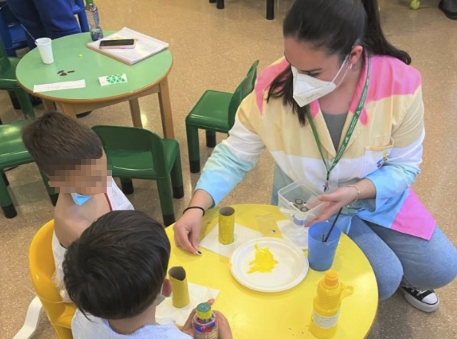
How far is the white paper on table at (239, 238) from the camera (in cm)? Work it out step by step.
Edges: (199, 245), (262, 235)
Physical size: about 18.4 cm
Apparent size = sqrt((262 - 199)^2 + (245 - 235)^2) = 64 px
Focal length: about 480 px
Depth = focal length * physical size / apparent size = 480 * 18.4 / 64 = 138.0 cm
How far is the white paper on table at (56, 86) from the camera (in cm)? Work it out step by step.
Edges: (33, 89), (85, 83)
Physical size: about 24.3 cm
Apparent size = sqrt((85 - 33)^2 + (89 - 83)^2) = 52 px
Depth = focal length * physical size / apparent size = 480 * 24.3 / 52 = 224.3 cm
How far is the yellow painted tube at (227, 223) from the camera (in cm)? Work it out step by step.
Edges: (226, 206), (226, 244)
Physical size: about 10.8 cm
Apparent size = 244 - 206 = 38 px
Depth = focal length * physical size / apparent size = 480 * 10.8 / 38 = 136.4 cm
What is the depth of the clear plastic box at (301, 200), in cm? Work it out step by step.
Edges: (282, 187), (316, 217)
Physical size: about 13.6 cm
Apparent size = sqrt((316 - 282)^2 + (217 - 187)^2) = 45 px
Depth = focal length * physical size / apparent size = 480 * 13.6 / 45 = 145.1 cm
